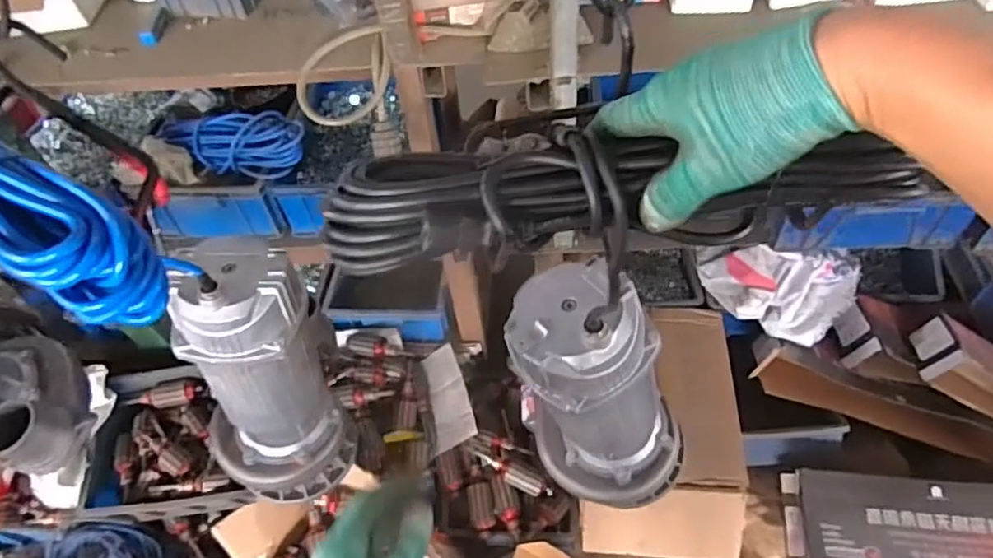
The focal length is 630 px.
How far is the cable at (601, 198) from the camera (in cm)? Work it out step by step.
Edges: (338, 183), (932, 191)
Actual span ≈ 34.8 cm
Span in the image = √((932 - 338)² + (191 - 183)²) = 594 px
Depth = focal length · actual span / span in the image = 630 · 34.8 / 594 = 36.9 cm
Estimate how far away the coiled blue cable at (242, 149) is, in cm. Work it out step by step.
Edges: (160, 136), (304, 136)
Actual span ≈ 29.4 cm
Span in the image = 304 - 160 = 144 px
Depth = focal length · actual span / span in the image = 630 · 29.4 / 144 = 128.6 cm
